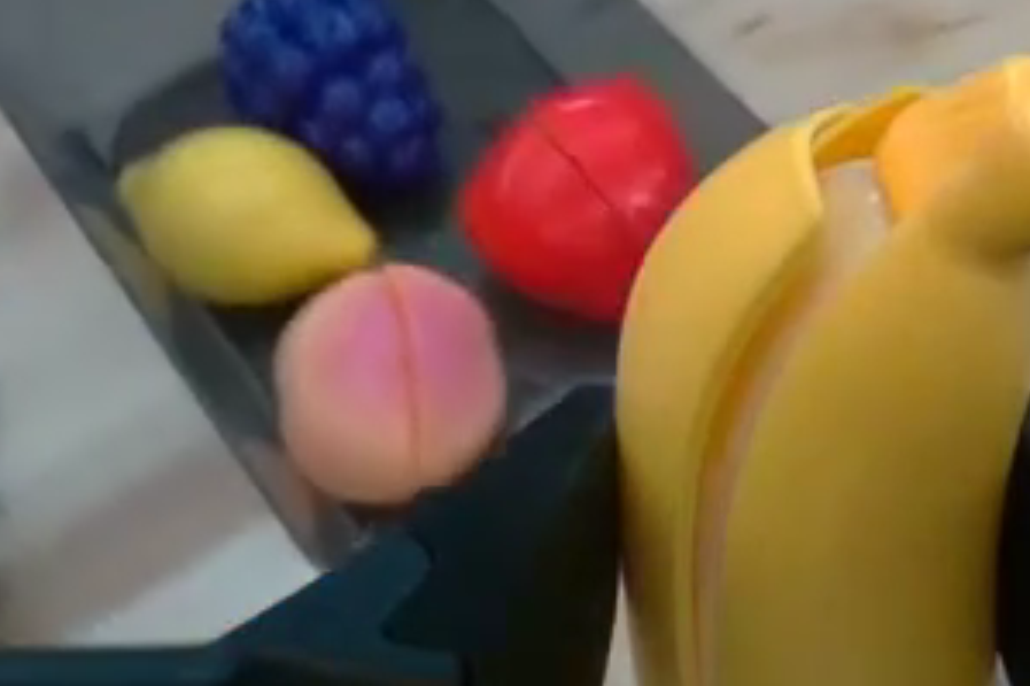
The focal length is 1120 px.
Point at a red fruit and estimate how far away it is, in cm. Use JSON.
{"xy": [583, 177], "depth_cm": 26.1}
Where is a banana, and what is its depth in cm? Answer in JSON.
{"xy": [835, 315], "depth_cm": 7.8}
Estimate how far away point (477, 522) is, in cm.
7.5
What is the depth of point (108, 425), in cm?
28.0
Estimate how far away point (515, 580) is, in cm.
6.7
